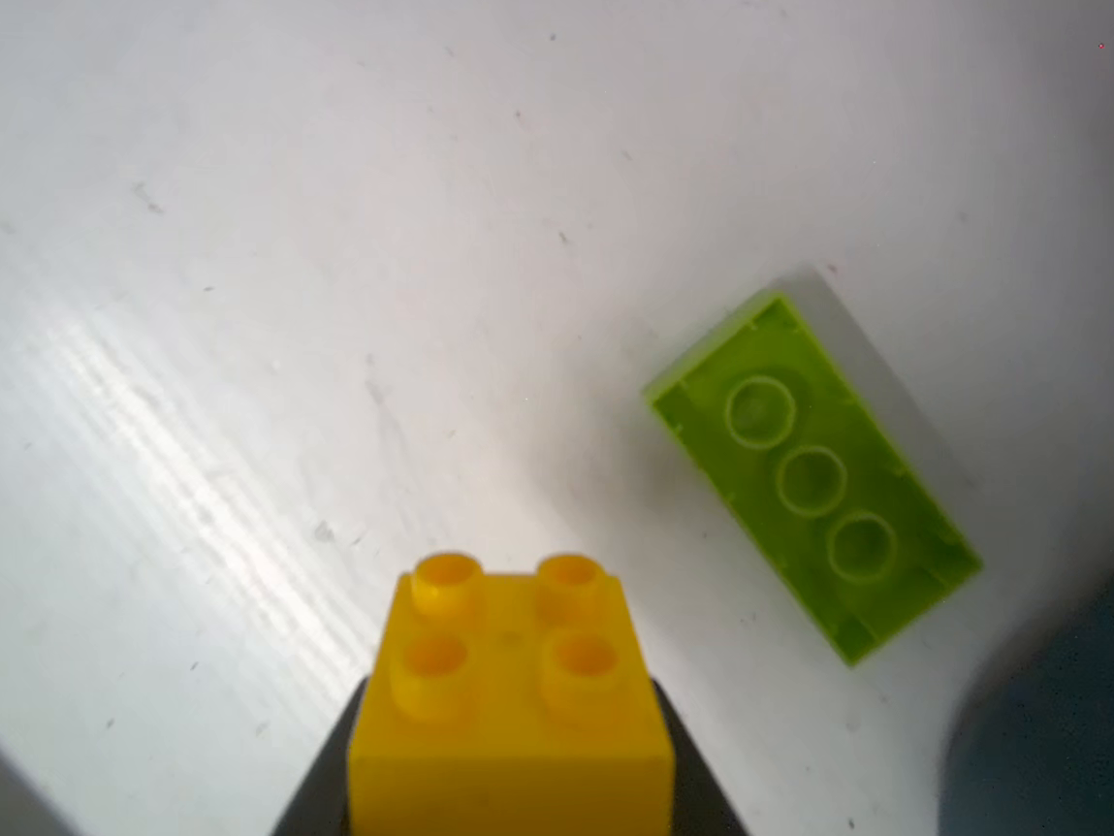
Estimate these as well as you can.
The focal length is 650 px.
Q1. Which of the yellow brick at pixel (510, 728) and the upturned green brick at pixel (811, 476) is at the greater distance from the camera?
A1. the upturned green brick

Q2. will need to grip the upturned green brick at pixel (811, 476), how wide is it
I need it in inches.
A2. ~1.2 in

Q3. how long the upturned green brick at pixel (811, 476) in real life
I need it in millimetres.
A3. ~66 mm

